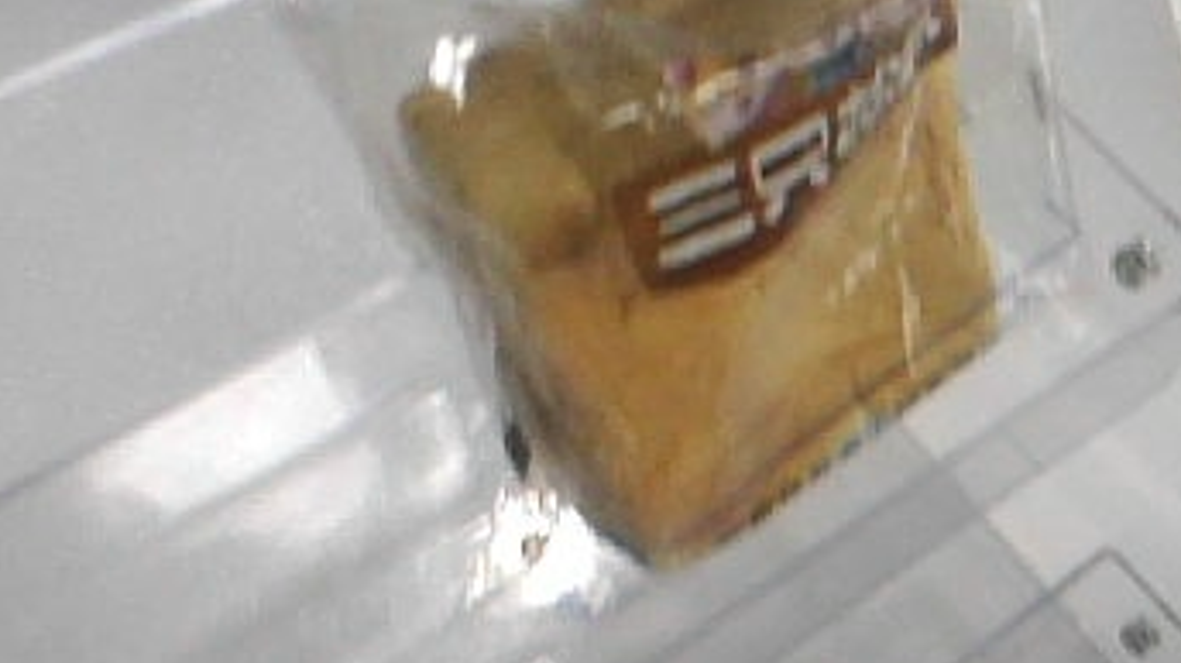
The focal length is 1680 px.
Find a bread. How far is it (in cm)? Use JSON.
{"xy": [688, 379], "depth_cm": 23.7}
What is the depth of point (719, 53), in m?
0.217
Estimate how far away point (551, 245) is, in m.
0.220
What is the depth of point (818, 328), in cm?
24.8
